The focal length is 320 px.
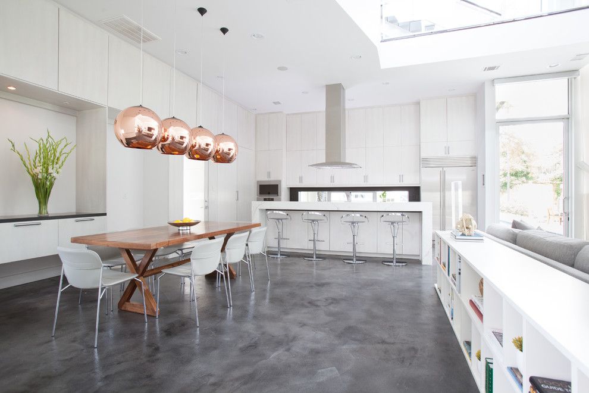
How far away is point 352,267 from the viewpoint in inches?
203

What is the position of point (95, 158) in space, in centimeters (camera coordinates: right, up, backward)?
(-275, 53, -446)

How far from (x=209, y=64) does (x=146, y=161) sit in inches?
77.6

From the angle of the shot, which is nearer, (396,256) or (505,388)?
(505,388)

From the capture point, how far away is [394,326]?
2.80 m

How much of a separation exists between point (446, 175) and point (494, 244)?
4.53 m

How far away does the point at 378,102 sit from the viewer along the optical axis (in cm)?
715

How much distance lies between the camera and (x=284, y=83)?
5957mm

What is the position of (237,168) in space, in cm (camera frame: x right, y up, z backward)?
(-128, 61, -719)

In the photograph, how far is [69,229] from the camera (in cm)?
390

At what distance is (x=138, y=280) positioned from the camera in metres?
3.04

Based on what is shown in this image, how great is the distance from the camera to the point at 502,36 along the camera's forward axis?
184 inches

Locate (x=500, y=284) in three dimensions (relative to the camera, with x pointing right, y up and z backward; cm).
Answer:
(88, -38, -139)

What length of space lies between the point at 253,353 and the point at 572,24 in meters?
5.73

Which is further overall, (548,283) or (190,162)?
(190,162)

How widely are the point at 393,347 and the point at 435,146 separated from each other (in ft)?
17.8

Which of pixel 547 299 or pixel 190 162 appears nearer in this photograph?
pixel 547 299

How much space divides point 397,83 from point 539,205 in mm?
3278

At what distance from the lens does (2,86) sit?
3500 mm

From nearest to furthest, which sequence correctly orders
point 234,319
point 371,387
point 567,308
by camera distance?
1. point 567,308
2. point 371,387
3. point 234,319

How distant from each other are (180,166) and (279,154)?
9.73 feet

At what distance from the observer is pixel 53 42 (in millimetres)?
3615

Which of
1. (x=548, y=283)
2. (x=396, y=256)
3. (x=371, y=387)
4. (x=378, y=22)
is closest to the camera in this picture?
(x=548, y=283)
